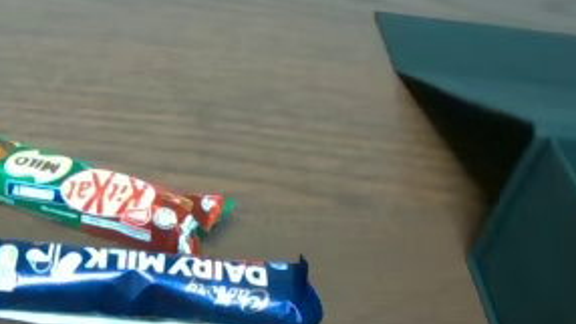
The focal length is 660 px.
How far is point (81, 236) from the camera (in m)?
0.294
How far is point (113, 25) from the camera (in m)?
0.426
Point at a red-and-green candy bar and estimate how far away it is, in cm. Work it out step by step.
Position in the image: (95, 200)
Opposite edges: (63, 222), (83, 161)
Apparent size = sqrt((83 - 63)^2 + (222 - 161)^2) = 64 px
True size ≈ 2.8 cm
Distance = focal length * true size / apparent size = 660 * 2.8 / 64 = 28.9 cm
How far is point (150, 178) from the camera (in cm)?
32.9
